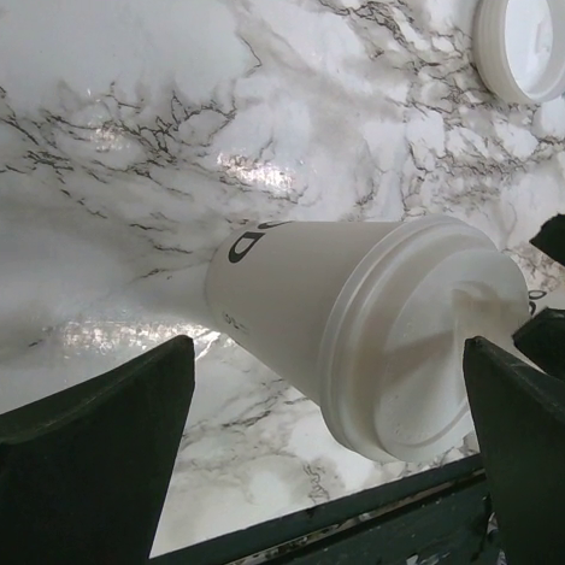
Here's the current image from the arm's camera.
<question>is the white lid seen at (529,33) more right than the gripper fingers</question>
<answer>yep</answer>
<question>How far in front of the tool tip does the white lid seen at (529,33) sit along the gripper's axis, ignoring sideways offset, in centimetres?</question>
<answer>27.8 cm</answer>
